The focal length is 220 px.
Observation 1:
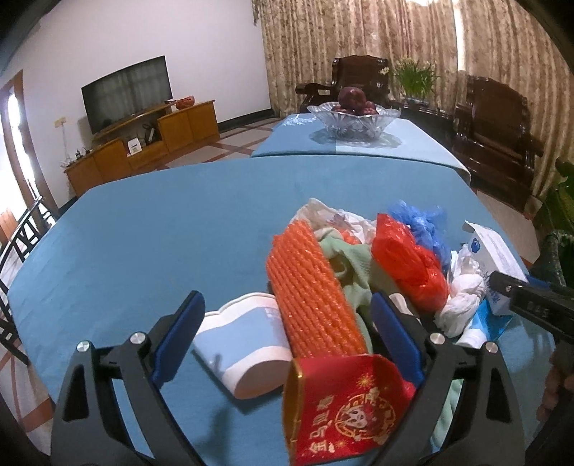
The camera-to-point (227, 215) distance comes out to 0.333 m.
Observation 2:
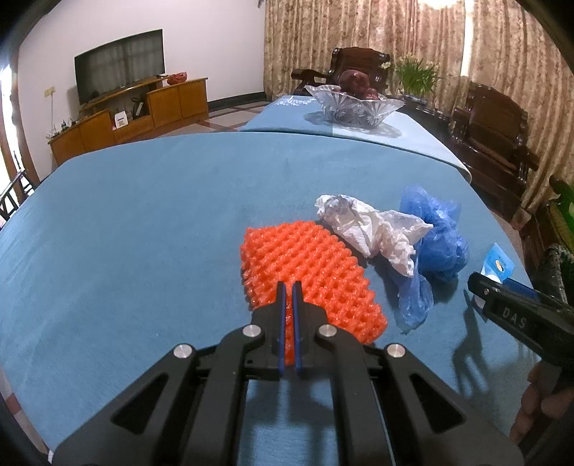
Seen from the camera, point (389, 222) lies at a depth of 0.169 m.
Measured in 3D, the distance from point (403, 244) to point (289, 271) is 0.087 m.
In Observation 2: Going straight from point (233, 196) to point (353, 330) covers 0.202 m.
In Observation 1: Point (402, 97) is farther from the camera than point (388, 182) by 1.576 m.
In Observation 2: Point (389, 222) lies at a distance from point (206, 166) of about 0.274 m.
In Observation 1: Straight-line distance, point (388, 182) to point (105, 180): 2.736 m.
